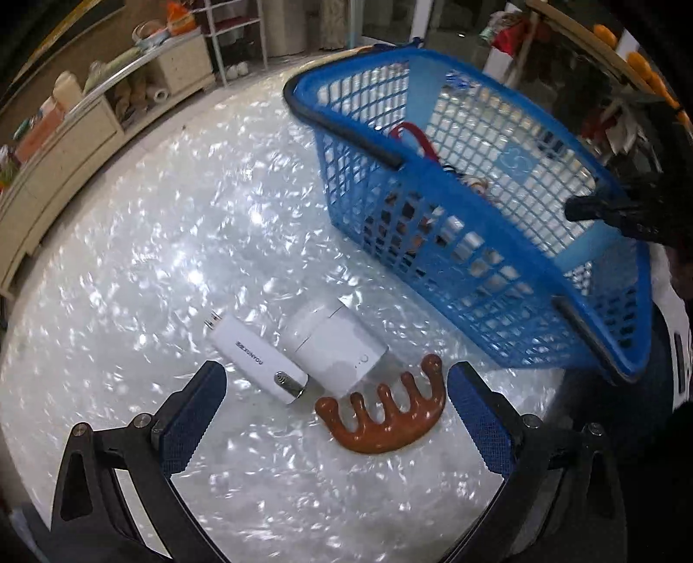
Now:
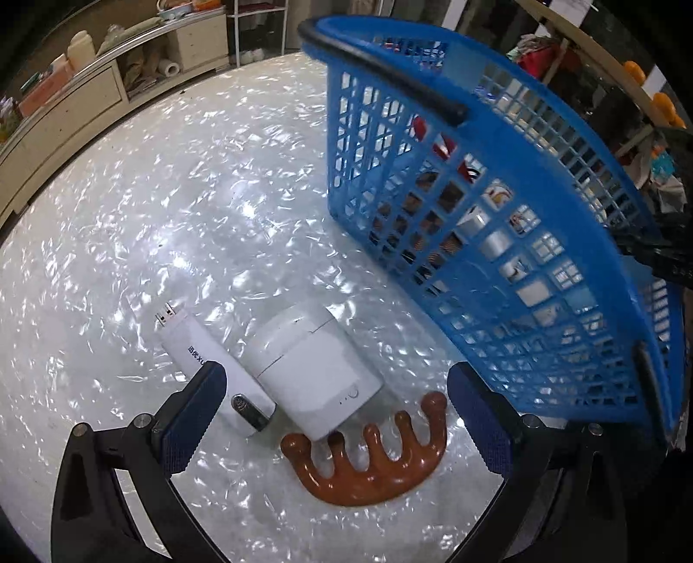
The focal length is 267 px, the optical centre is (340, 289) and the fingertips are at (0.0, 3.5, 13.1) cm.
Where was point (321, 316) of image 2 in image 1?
[335, 305]
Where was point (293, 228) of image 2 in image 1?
[304, 239]
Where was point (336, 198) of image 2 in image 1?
[334, 212]
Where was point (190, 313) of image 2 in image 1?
[233, 316]
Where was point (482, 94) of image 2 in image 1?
[455, 86]
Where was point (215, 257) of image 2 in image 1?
[245, 271]
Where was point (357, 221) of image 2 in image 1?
[353, 227]
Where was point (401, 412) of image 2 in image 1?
[405, 373]
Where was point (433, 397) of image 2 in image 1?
[430, 359]
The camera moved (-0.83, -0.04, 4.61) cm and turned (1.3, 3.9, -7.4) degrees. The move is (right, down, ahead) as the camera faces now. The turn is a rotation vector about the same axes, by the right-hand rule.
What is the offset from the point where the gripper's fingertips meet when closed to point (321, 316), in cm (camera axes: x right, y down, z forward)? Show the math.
Same point in image 1: (335, 305)
Lens distortion: small
Without the rotation = (335, 305) rotated by (-1.3, -3.9, 7.4) degrees = (314, 309)
Disparity in x = 314 - 321 = -7 px, too small to triangulate
Estimated depth ≈ 13.2 cm
Right of the camera = (x - centre x) · depth / focal length = (321 - 340) · 13.2 / 267 = -0.9 cm
Down from the camera = (y - centre y) · depth / focal length = (316 - 289) · 13.2 / 267 = 1.3 cm
Offset = (right, down, depth) - fingertips = (-0.9, 1.3, 13.2) - (0.0, 3.5, 13.1) = (-0.9, -2.2, 0.1) cm
If I closed now, would that point be between the fingertips? no
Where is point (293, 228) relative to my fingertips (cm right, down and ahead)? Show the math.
Same point in image 1: (304, 239)
Lens distortion: too large to triangulate
Estimated depth ≈ 18.1 cm
Right of the camera ≈ -3.3 cm
Down from the camera ≈ -4.3 cm
Offset = (right, down, depth) - fingertips = (-3.3, -4.3, 18.1) - (0.0, 3.5, 13.1) = (-3.3, -7.8, 5.0) cm
If I closed now, would that point be between the fingertips? no
